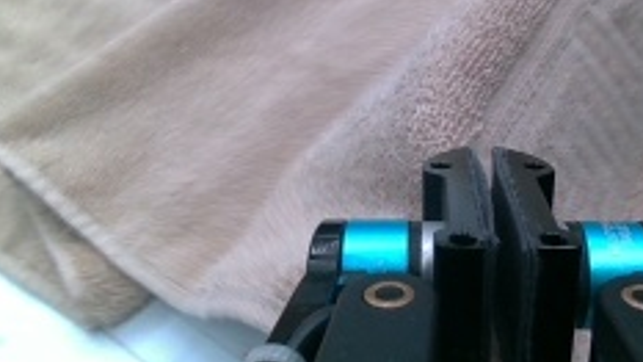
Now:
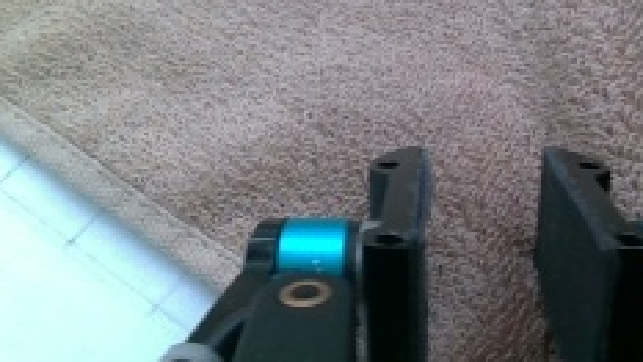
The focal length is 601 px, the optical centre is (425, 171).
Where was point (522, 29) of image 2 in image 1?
hidden
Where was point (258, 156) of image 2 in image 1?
out of view
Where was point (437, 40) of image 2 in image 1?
hidden
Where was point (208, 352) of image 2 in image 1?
on the gripper
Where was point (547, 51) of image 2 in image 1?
hidden
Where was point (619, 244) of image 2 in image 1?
on the gripper
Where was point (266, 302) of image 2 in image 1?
on the gripper
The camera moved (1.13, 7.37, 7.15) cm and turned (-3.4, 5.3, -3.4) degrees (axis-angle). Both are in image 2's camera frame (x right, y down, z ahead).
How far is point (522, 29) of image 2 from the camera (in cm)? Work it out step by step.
Match in image 1: hidden, so can't triangulate
Depth ~ 14.0 cm
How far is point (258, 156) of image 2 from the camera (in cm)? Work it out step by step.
Match in image 1: out of view, so can't triangulate
Depth ~ 11.1 cm
